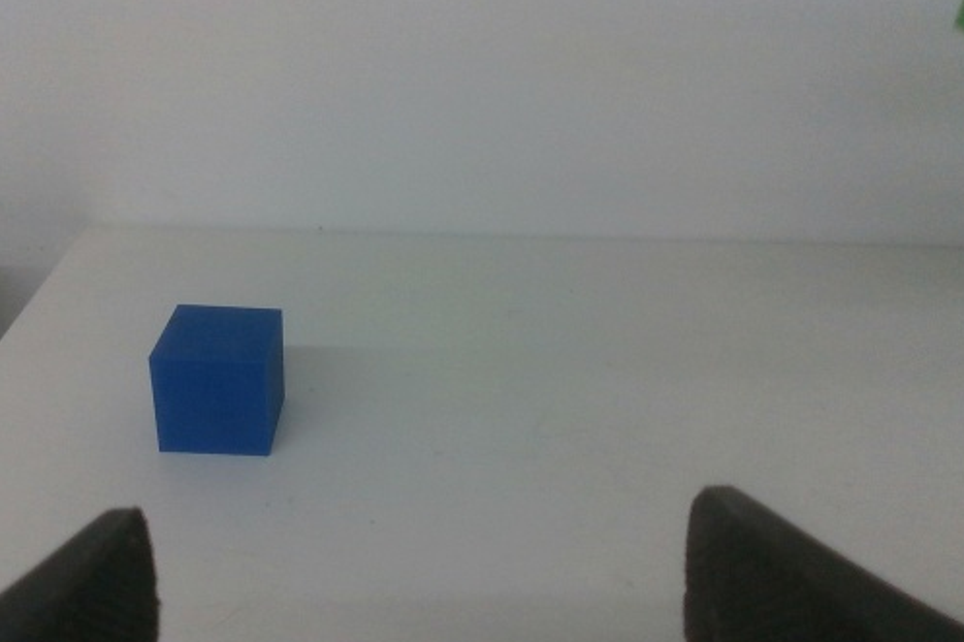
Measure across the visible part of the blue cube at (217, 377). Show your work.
Actual size ≈ 6.9 cm
Opposite edges: (217, 307), (217, 452)
Size in the image = 452 − 307 = 145 px
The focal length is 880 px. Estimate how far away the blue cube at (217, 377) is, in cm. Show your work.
Depth = focal length × actual size / size in the image = 880 × 6.9 / 145 = 41.9 cm
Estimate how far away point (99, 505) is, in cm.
38.4
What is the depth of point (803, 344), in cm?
51.7
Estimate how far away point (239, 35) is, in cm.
58.6
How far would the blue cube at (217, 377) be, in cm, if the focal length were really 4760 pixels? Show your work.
Depth = focal length × actual size / size in the image = 4760 × 6.9 / 145 = 226.5 cm
